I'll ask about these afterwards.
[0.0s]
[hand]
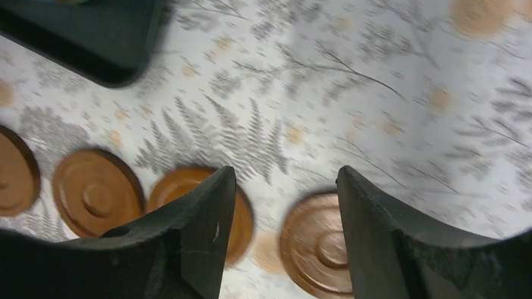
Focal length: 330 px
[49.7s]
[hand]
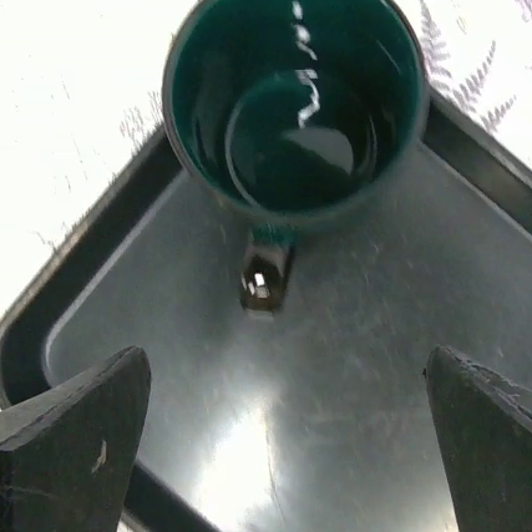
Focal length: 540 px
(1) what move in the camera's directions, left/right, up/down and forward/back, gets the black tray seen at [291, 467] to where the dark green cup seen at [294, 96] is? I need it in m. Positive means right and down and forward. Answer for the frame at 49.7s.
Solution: 0.002, -0.177, -0.019
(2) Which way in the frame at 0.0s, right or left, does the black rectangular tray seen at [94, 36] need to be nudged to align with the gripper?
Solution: right
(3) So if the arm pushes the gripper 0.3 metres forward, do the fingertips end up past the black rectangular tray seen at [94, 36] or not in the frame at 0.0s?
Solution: yep
